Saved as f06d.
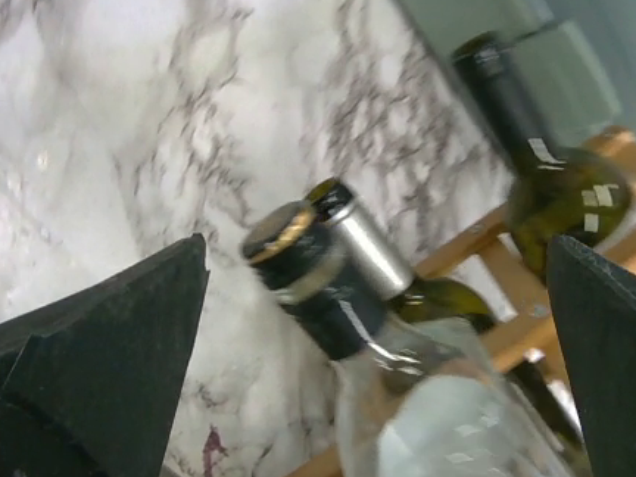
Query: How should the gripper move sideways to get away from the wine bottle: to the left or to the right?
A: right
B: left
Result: B
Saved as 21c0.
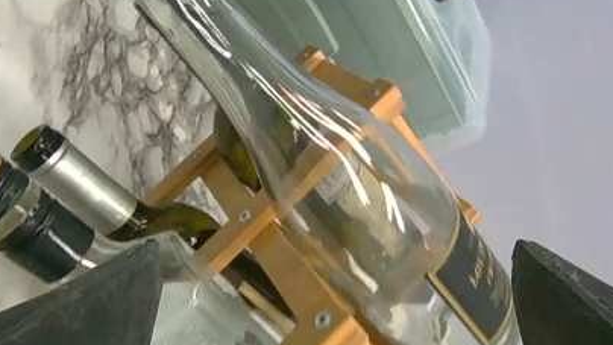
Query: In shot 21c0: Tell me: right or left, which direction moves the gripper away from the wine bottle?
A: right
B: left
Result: A
